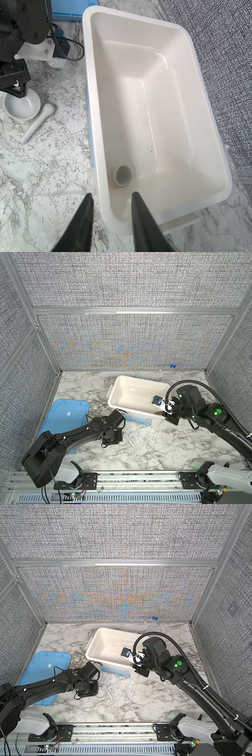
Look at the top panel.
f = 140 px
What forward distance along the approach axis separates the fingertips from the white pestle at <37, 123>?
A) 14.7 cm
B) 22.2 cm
B
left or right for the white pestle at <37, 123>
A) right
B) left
B
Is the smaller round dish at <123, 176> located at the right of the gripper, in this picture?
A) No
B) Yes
B
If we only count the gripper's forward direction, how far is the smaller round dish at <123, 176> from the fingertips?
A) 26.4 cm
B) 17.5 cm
B
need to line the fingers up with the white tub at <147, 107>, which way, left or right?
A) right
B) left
A
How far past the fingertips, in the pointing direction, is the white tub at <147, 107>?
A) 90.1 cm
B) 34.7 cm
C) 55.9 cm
B
